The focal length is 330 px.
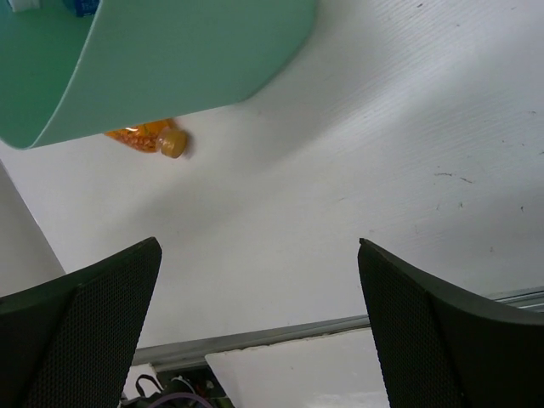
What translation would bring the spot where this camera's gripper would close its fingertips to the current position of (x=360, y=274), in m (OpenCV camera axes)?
(0.045, 0.013, -0.002)

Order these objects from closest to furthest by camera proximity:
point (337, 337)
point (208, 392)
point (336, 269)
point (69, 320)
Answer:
1. point (69, 320)
2. point (336, 269)
3. point (337, 337)
4. point (208, 392)

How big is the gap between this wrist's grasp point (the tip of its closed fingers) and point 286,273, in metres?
0.345

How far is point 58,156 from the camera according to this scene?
2.216ft

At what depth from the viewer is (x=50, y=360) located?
0.078m

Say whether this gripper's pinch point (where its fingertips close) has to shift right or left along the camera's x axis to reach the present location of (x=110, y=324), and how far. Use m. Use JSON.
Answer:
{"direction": "left", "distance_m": 0.046}

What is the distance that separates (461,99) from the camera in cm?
31.2

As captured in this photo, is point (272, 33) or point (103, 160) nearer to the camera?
point (272, 33)

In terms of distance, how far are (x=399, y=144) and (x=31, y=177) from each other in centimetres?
79.7

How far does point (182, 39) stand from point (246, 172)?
25.7 cm

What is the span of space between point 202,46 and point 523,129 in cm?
28.6

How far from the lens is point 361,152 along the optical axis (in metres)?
0.374

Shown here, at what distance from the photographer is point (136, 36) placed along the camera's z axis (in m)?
0.181

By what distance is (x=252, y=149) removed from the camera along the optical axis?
1.456 feet

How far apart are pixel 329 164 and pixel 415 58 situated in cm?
14.0

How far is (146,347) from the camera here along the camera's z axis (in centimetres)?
75.7

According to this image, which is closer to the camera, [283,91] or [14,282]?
[283,91]

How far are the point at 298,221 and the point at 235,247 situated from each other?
0.124 metres

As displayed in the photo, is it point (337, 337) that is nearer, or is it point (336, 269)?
point (336, 269)

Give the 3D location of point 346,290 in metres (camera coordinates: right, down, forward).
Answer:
(0.099, 0.108, 0.443)

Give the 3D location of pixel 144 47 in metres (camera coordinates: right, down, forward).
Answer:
(-0.074, -0.094, 0.191)

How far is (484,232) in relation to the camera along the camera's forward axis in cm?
33.9

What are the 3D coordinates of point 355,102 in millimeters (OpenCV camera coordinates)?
(90, -116, 360)

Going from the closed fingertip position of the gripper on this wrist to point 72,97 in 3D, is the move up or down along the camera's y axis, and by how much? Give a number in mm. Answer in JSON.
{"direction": "up", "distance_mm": 81}

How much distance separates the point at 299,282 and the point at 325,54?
0.978 ft

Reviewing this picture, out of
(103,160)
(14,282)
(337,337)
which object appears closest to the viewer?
(337,337)

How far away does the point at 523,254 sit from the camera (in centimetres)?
32.8
